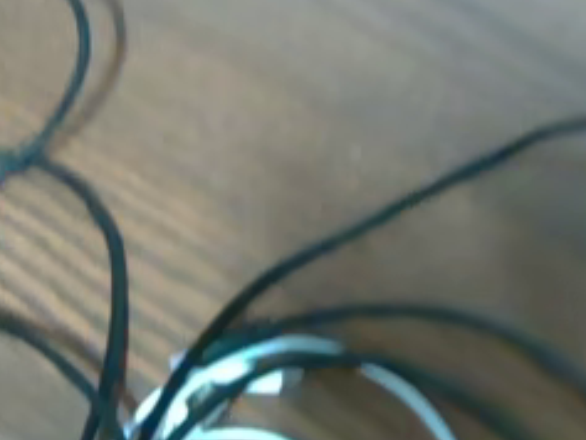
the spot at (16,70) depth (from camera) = 33.7 cm.
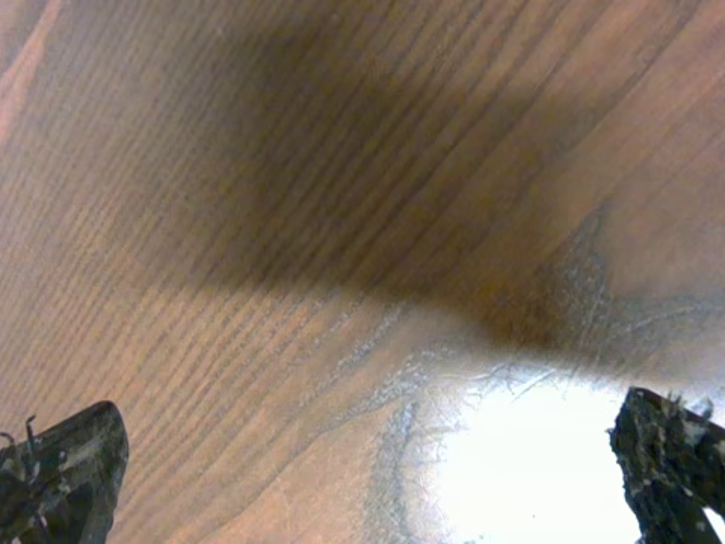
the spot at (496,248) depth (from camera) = 13.8 cm.
